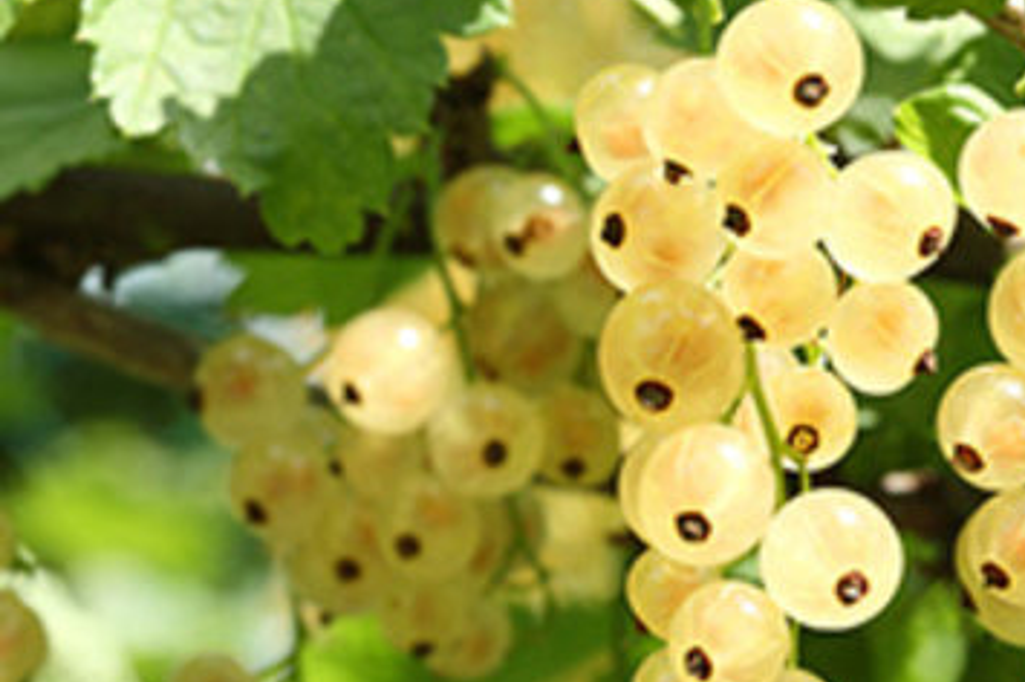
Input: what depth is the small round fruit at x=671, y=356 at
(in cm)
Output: 20.1 centimetres
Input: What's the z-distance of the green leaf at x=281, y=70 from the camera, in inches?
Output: 9.7 inches
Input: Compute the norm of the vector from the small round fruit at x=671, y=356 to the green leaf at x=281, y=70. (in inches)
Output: 2.3 inches
